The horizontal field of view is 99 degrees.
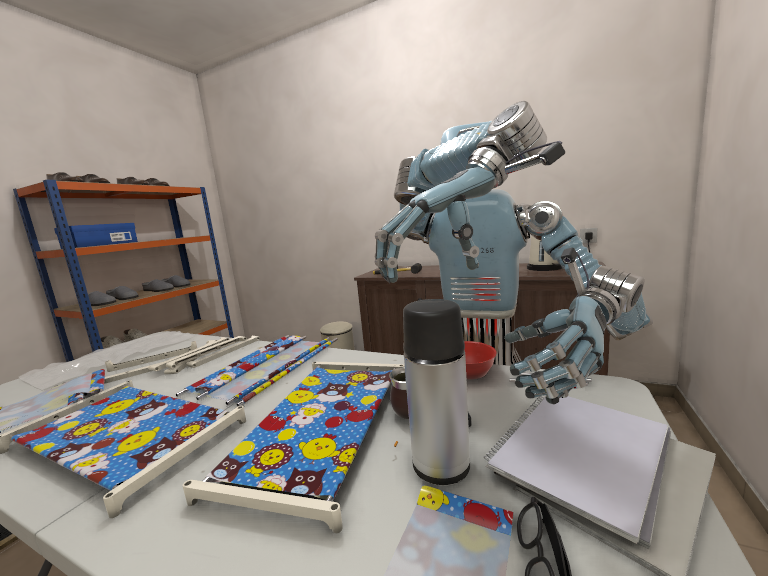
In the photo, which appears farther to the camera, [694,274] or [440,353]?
[694,274]

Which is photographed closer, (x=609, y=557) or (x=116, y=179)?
(x=609, y=557)

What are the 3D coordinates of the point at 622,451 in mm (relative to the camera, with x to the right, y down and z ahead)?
(368, 252, 511)

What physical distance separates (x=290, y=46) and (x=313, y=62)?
0.236 metres

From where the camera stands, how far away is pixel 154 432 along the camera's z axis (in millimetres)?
683

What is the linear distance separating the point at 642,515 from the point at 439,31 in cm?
241.0

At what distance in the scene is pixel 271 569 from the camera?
413mm

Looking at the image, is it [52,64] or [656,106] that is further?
[52,64]

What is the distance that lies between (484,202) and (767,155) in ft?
3.556

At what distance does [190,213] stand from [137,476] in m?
2.739

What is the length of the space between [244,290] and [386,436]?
113.65 inches

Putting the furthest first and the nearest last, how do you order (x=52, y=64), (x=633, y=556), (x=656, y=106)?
1. (x=52, y=64)
2. (x=656, y=106)
3. (x=633, y=556)

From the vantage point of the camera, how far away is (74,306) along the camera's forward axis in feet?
6.639

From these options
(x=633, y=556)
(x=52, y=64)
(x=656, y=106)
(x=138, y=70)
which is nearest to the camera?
(x=633, y=556)

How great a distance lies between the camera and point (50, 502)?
555mm

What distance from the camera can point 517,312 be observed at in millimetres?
1758

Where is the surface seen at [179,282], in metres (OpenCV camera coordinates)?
(-1.474, -0.040, 2.385)

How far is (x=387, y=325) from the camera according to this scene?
2.121 meters

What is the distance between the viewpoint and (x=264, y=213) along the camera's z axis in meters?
2.867

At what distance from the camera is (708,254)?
154.3 centimetres

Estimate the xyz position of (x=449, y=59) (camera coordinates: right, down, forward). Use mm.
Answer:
(395, -1379, 1999)

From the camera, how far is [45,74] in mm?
1979

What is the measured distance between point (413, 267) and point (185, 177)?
2.131m
